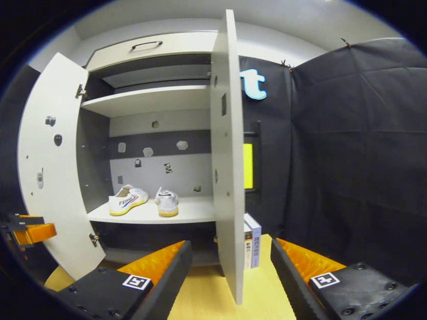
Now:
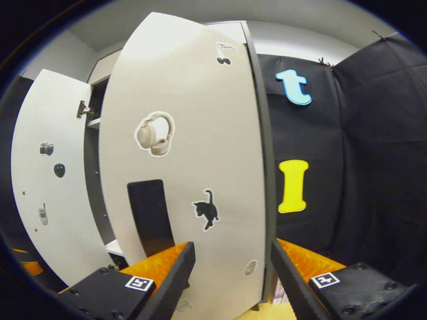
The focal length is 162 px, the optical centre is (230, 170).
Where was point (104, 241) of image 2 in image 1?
[87, 210]
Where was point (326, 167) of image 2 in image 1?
[275, 151]
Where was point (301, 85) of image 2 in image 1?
[259, 82]
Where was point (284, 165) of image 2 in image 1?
hidden
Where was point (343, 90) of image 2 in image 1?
[297, 88]
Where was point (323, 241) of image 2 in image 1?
[276, 217]
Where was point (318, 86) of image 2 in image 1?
[275, 84]
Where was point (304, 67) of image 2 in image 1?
[266, 67]
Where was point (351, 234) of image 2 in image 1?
[301, 210]
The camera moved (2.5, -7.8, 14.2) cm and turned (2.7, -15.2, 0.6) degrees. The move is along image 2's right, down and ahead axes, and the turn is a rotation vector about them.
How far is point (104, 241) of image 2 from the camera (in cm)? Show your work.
In image 1: (87, 210)
Lens distortion: too large to triangulate
Depth ≈ 36.3 cm
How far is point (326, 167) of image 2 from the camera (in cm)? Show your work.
In image 1: (275, 151)
Lens distortion: too large to triangulate
Depth ≈ 79.5 cm
